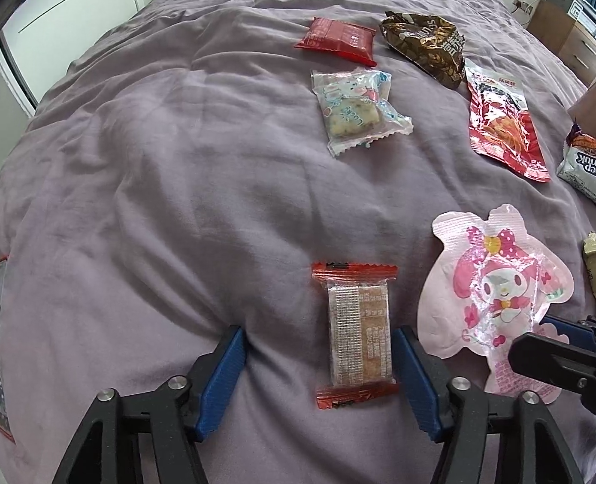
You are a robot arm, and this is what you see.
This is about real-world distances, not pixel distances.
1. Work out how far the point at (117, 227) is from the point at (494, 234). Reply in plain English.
I'd say 182 millimetres.
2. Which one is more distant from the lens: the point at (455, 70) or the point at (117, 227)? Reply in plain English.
Looks like the point at (455, 70).
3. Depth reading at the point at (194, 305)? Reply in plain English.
About 93 millimetres.
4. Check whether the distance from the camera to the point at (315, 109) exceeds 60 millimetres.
yes
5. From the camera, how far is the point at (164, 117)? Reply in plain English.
Roughly 126 millimetres.
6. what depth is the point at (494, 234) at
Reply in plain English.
Close to 101 millimetres.
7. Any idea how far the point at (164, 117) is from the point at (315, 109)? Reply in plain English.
I'd say 86 millimetres.
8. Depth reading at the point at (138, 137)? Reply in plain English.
Around 120 millimetres.
